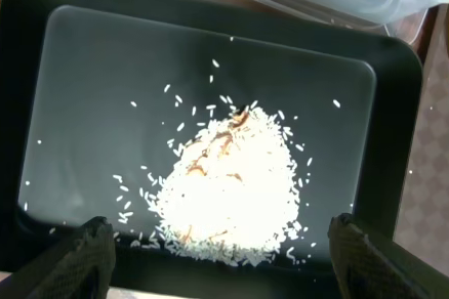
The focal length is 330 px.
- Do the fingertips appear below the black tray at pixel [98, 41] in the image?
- Yes.
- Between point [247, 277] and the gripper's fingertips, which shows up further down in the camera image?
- Point [247, 277] is further down in the camera image.
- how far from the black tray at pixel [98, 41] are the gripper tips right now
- Around 18.9 centimeters to the black tray at pixel [98, 41].
